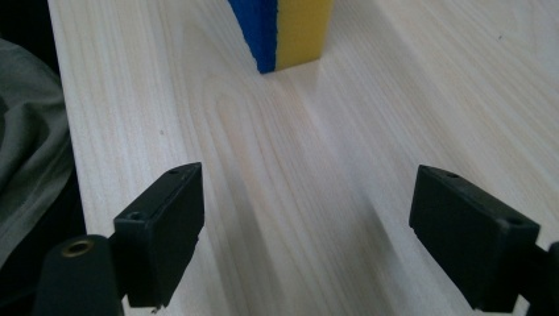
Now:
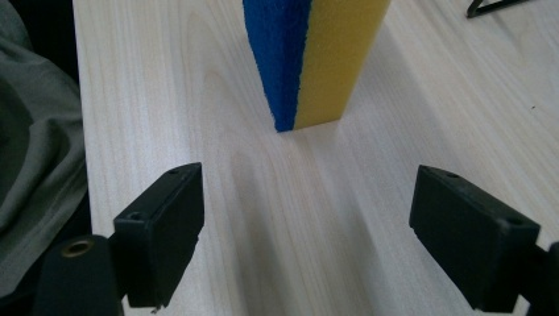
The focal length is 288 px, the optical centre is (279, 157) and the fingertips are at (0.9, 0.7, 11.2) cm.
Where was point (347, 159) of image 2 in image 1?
[331, 95]
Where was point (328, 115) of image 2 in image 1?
[308, 54]
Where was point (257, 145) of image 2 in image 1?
[241, 87]
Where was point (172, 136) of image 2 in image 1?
[155, 86]
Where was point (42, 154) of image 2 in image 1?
[20, 138]
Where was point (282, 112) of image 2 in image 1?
[263, 54]
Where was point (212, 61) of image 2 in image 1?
[190, 15]
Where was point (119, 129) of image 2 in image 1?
[100, 84]
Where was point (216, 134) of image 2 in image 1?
[200, 80]
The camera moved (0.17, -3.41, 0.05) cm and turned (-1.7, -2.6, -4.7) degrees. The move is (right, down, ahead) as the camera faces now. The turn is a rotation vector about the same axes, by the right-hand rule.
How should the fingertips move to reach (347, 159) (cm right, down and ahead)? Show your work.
Same point in image 1: (331, 95)
Lens distortion: small
With the camera's turn undone = (331, 95) rotated by (1.7, 2.6, 4.7) degrees = (350, 90)
Disparity in y = 90 - 159 = -69 px
Pixels from centre = 90 - 157 = -67 px
Depth = (focal length * move down - pixels from centre * move ahead) / disparity = (288 * (-3.41) - (-67) * 0.05) / (-69) = (-982.08 - (-3.35)) / (-69) = -978.73 / (-69) = 14.2 cm
Right of the camera = (x - centre x) * depth / focal length = (347 - 279) * 14.2 / 288 = 3.4 cm
Down from the camera = (y - centre y) * depth / focal length = (159 - 157) * 14.2 / 288 = 0.1 cm
Offset = (right, down, depth) - fingertips = (3.4, 0.1, 14.2) - (0.9, 0.7, 11.2) = (2.5, -0.6, 3.0) cm
Between the fingers? no
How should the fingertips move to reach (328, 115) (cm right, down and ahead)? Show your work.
Same point in image 1: (308, 54)
Lens distortion: small
With the camera's turn undone = (308, 54) rotated by (1.7, 2.6, 4.7) degrees = (331, 47)
Disparity in y = 47 - 115 = -68 px
Pixels from centre = 47 - 157 = -110 px
Depth = (focal length * move down - pixels from centre * move ahead) / disparity = (288 * (-3.41) - (-110) * 0.05) / (-68) = (-982.08 - (-5.5)) / (-68) = -976.58 / (-68) = 14.4 cm
Right of the camera = (x - centre x) * depth / focal length = (328 - 279) * 14.4 / 288 = 2.5 cm
Down from the camera = (y - centre y) * depth / focal length = (115 - 157) * 14.4 / 288 = -2.1 cm
Offset = (right, down, depth) - fingertips = (2.5, -2.1, 14.4) - (0.9, 0.7, 11.2) = (1.6, -2.8, 3.2) cm
Between the fingers? no
